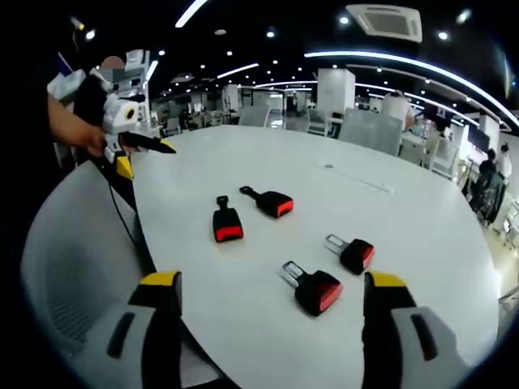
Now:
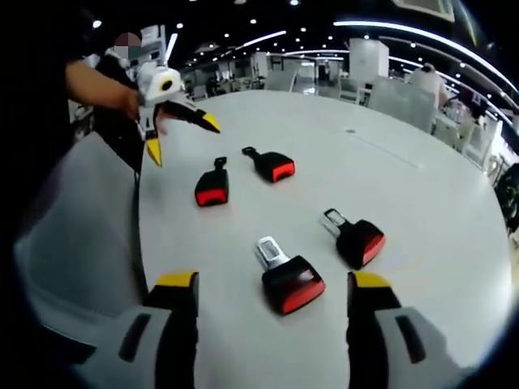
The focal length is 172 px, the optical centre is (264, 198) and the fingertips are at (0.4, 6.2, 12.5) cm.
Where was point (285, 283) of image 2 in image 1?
[315, 290]
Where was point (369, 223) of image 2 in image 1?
[361, 240]
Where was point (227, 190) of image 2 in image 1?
[241, 226]
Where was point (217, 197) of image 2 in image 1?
[235, 233]
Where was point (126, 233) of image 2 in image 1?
[139, 271]
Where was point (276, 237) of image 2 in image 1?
[293, 261]
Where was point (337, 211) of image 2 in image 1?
[335, 236]
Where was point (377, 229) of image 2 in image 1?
[368, 244]
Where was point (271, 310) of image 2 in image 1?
[306, 313]
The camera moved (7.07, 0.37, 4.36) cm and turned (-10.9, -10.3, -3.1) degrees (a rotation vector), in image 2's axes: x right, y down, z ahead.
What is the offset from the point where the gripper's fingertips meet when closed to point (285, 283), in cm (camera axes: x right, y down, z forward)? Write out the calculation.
Same point in image 1: (315, 290)
Lens distortion: too large to triangulate
Depth by eye ≈ 14.0 cm
Right of the camera ≈ 1.9 cm
Down from the camera ≈ 7.7 cm
Offset = (right, down, depth) − fingertips = (1.9, 7.7, 14.0) − (0.4, 6.2, 12.5) = (1.5, 1.5, 1.5) cm
Between the fingers? maybe
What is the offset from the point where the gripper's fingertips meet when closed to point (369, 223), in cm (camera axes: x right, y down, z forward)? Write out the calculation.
Same point in image 1: (361, 240)
Lens distortion: too large to triangulate
Depth by eye ≈ 17.7 cm
Right of the camera ≈ 12.5 cm
Down from the camera ≈ 3.0 cm
Offset = (right, down, depth) − fingertips = (12.5, 3.0, 17.7) − (0.4, 6.2, 12.5) = (12.1, -3.2, 5.2) cm
Between the fingers? no
